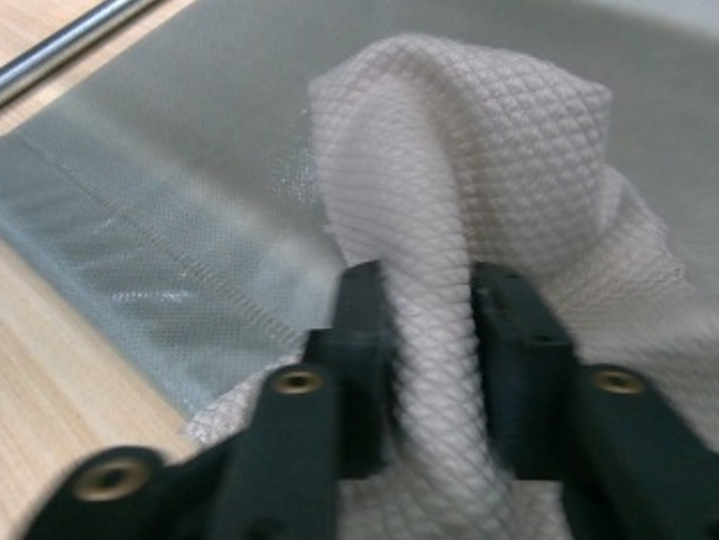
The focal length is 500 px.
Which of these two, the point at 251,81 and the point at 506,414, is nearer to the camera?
the point at 506,414

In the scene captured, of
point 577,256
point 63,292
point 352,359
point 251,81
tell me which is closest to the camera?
point 352,359

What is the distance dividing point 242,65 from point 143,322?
0.128 metres

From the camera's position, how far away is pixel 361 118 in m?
0.109

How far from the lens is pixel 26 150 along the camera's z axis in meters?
0.217

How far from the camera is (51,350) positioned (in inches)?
5.80

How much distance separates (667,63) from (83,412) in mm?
212

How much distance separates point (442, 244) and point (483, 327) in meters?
0.018

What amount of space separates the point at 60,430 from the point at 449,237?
4.39 inches

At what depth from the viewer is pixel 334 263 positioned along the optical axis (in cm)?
14.1

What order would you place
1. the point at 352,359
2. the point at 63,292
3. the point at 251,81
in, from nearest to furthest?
the point at 352,359
the point at 63,292
the point at 251,81

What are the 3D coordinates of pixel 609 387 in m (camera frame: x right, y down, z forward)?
(0.033, 0.016, 0.065)

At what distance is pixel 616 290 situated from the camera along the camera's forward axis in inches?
4.35

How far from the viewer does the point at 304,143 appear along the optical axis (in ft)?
0.596

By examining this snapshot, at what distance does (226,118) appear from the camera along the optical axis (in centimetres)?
20.0

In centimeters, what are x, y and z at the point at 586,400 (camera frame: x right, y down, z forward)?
(2.9, 1.7, 6.3)

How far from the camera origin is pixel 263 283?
0.148m

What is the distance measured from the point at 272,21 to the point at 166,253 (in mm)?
137

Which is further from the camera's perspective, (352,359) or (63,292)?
(63,292)

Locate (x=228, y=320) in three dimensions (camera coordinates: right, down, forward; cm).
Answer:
(-3.7, 1.4, 14.3)

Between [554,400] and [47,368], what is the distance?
13.8 centimetres

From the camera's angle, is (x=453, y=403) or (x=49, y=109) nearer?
(x=453, y=403)

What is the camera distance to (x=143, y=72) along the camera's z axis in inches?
9.25
